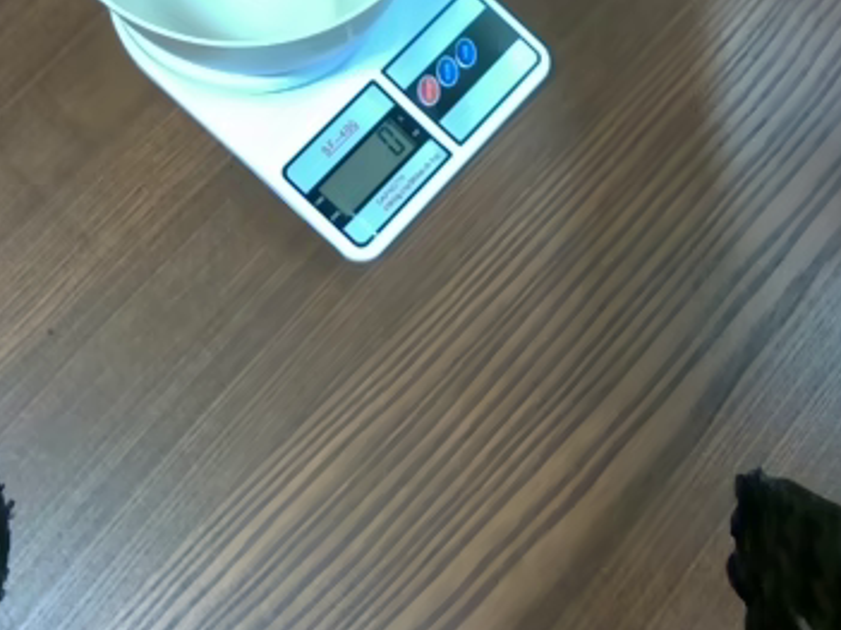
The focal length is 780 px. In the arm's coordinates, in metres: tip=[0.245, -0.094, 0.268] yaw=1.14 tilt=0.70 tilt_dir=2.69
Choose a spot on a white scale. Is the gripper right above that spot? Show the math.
White scale: at (360, 140)
Spot straight below the gripper: (371, 446)
Offset right in the image ≈ -0.007 m
Offset up in the image ≈ 0.145 m
Image right, in the arm's axes = (cos(yaw), sin(yaw)) = (cos(1.14), sin(1.14)) = (0.418, 0.909)
Image up, in the arm's axes = (-sin(yaw), cos(yaw)) = (-0.909, 0.418)
Move = offset right * image right + offset up * image up = -0.007 * (0.418, 0.909) + 0.145 * (-0.909, 0.418) = (-0.135, 0.054) m
New position = tip + move = (0.245, -0.094) + (-0.135, 0.054) = (0.110, -0.040) m
Length of the move = sqrt((-0.135)^2 + 0.054^2) = 0.145 m
Lined up (within 0.02 m)? 0.145 >= 0.02, so no
